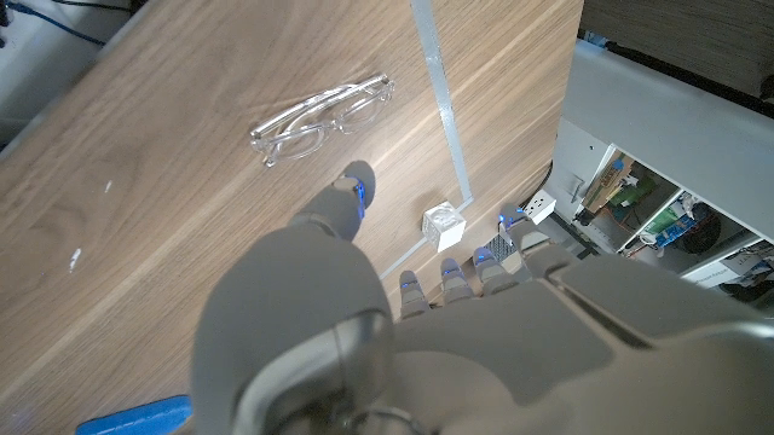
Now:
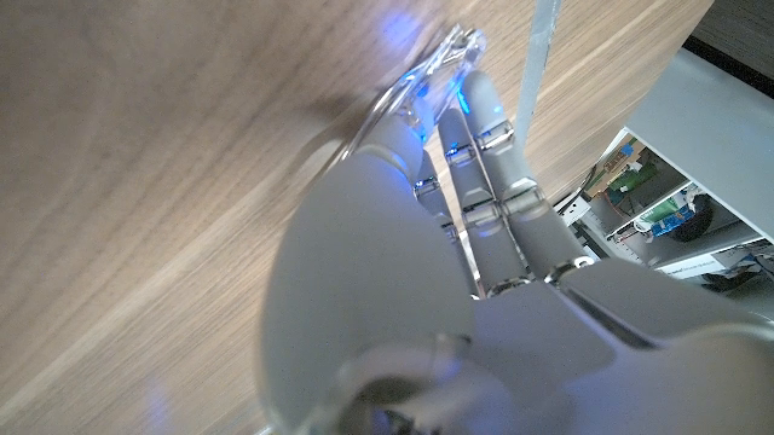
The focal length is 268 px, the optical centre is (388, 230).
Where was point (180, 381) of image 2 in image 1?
[215, 251]
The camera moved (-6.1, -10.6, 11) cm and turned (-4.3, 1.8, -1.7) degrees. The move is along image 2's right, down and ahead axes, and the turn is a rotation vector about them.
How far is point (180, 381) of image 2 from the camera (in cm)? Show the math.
Match in image 1: (215, 251)
Lens distortion: small, but non-square pixels can throw off triangulation
Depth ≈ 19.1 cm
